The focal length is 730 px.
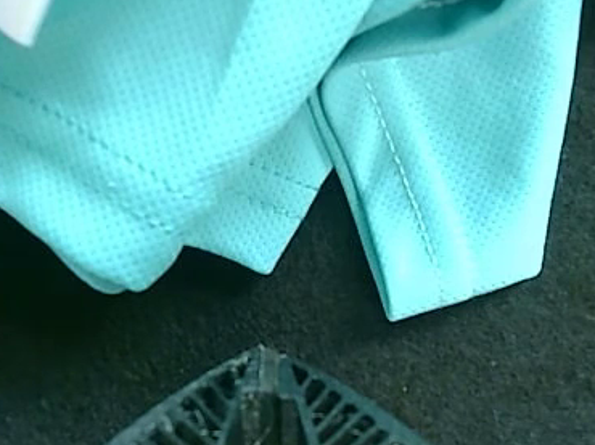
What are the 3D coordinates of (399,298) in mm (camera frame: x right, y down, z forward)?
(22, 16, 156)

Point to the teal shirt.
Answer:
[153, 74]

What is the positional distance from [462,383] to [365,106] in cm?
6.4

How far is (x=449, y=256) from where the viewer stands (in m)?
0.157

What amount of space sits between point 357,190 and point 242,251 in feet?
0.095

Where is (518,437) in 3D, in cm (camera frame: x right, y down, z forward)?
(4.5, 4.4, 14.8)

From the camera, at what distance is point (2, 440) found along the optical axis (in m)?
0.158

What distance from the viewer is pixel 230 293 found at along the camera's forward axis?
0.161 m

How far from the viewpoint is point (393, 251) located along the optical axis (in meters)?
0.159

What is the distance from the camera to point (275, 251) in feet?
0.527

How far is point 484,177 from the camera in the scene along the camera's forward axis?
16.0cm

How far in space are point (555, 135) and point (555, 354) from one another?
47 millimetres

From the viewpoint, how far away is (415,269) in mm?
158

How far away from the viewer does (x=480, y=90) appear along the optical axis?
162mm

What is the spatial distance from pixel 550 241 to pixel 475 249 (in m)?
0.016
